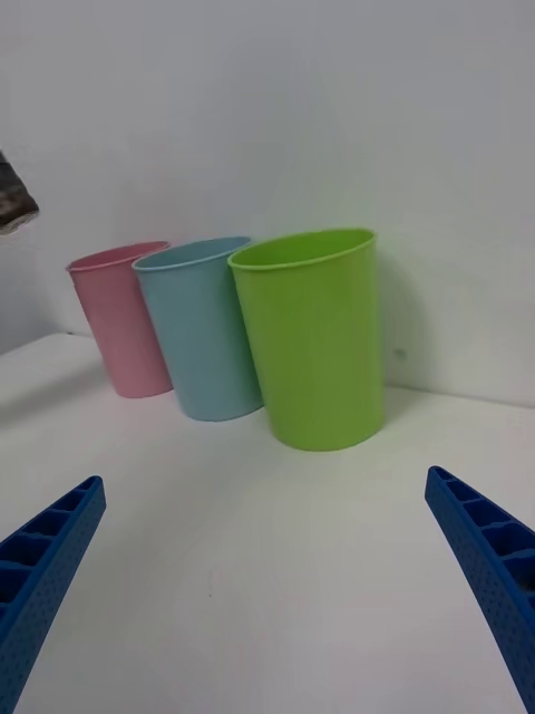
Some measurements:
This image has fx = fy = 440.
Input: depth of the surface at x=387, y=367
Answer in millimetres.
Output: Approximately 611 mm.
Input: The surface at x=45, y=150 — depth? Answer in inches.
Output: Approximately 33.0 in.
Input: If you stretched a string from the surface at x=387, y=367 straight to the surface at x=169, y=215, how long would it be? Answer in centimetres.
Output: About 42.0 cm.
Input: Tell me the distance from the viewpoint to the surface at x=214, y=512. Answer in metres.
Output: I'd say 0.450 m.
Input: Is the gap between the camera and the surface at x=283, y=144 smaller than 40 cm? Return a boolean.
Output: False
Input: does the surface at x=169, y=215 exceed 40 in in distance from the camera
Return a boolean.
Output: False
